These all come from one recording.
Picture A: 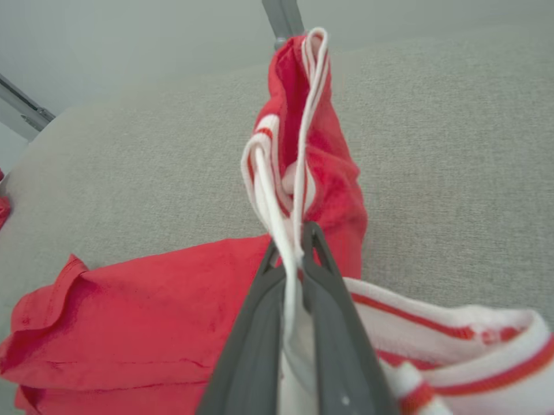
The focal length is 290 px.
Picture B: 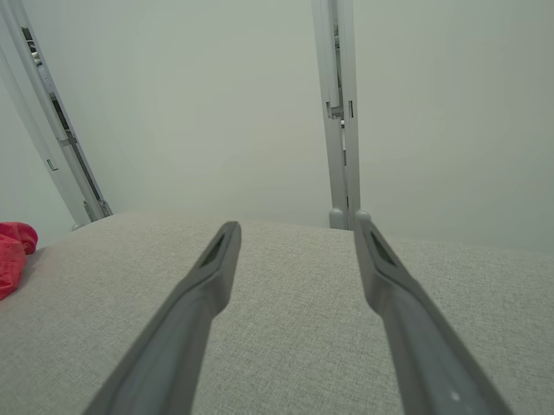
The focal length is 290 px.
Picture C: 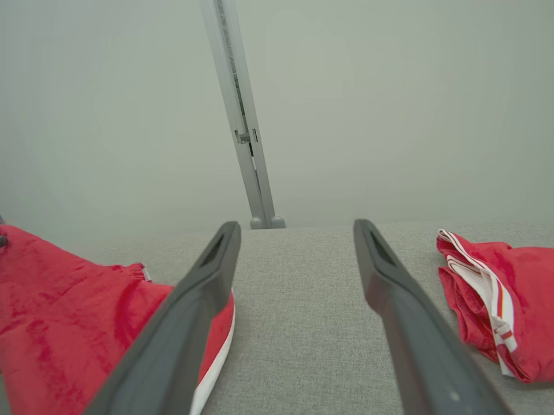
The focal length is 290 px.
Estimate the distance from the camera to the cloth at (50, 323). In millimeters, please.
approx. 267 mm

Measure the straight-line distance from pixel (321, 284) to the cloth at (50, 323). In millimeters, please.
approx. 278 mm

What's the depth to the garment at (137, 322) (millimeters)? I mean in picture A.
approx. 238 mm

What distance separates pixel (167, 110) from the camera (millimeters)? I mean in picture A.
approx. 416 mm

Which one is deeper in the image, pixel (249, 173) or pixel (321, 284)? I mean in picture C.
pixel (249, 173)

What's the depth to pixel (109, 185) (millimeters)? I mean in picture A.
approx. 366 mm

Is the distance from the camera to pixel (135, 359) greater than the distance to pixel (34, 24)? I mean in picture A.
nope

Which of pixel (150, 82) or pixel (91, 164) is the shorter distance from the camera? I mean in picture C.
pixel (150, 82)

